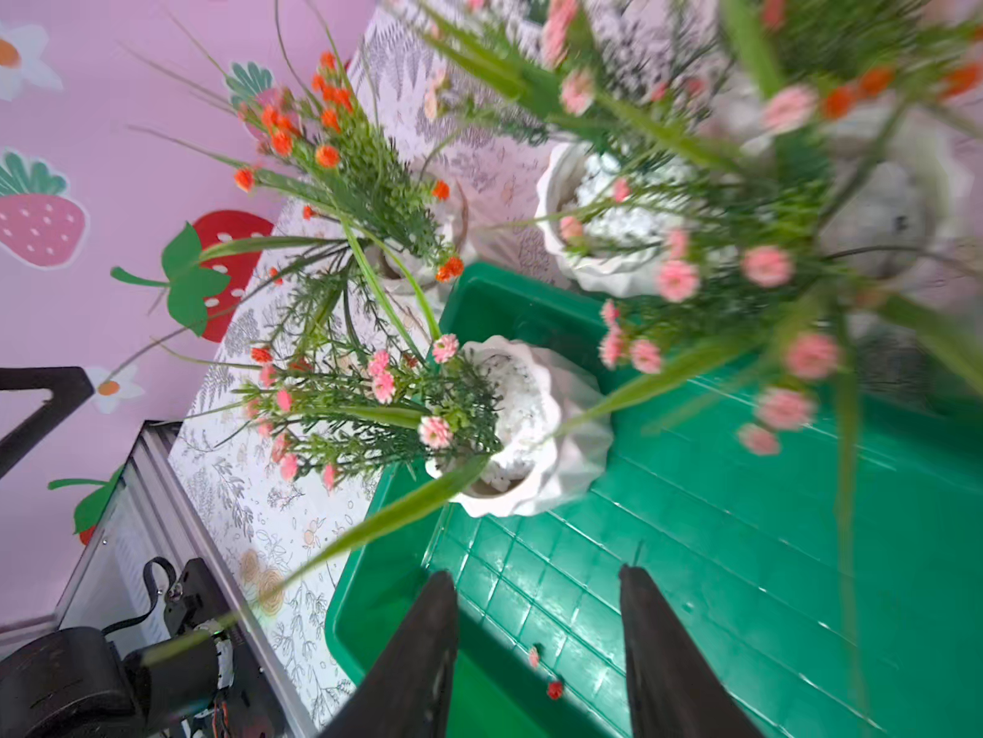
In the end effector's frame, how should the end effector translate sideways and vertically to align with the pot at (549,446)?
right: 5 mm, down: 33 mm
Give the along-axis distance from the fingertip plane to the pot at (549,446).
around 97 mm
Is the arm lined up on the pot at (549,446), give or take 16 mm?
no
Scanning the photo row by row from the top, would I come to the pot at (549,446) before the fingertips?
yes
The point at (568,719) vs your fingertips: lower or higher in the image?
lower
